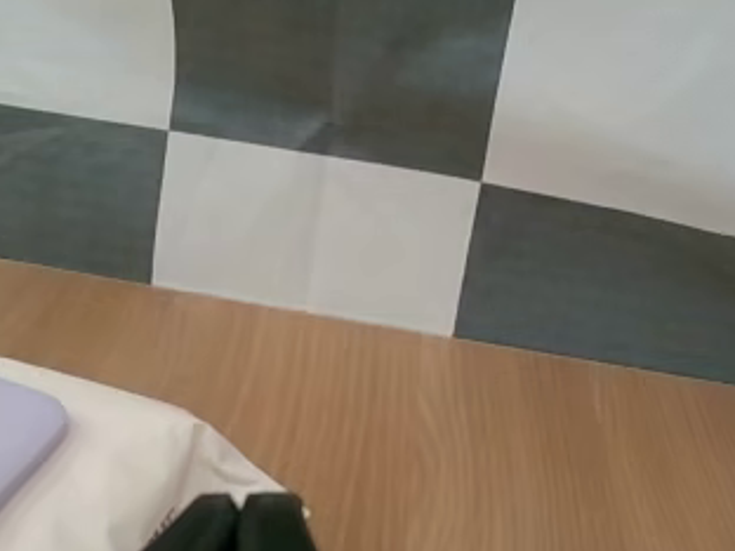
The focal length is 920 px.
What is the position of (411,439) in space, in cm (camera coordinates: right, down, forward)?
(1.8, 6.9, 38.6)

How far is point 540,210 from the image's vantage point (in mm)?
441

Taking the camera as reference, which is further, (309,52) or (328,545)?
(309,52)

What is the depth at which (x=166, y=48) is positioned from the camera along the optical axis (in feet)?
1.413

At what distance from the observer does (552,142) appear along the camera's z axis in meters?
0.423

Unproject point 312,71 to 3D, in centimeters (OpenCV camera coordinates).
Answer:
(-2.6, -9.5, 42.5)

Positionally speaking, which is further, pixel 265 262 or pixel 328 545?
pixel 265 262

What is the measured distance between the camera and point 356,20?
0.407 metres

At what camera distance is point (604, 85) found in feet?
1.333

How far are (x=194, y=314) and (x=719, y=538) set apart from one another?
25.5 cm

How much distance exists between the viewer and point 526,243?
0.450 m

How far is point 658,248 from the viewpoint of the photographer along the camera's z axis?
0.439 m

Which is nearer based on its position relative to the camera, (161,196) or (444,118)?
(444,118)

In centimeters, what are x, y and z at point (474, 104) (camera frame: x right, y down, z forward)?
(4.9, -7.8, 42.0)

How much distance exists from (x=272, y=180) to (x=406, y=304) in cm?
9.2

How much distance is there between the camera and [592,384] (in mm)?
448

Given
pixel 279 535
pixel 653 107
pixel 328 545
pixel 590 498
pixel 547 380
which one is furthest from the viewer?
pixel 547 380

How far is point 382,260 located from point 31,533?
0.272 metres

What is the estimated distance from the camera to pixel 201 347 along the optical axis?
0.424 meters

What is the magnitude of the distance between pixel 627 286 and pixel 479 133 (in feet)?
0.350

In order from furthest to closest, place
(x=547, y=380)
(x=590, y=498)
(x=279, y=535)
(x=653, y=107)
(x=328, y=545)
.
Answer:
(x=547, y=380), (x=653, y=107), (x=590, y=498), (x=328, y=545), (x=279, y=535)

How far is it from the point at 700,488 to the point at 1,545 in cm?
29.0

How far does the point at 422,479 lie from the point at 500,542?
0.138 feet
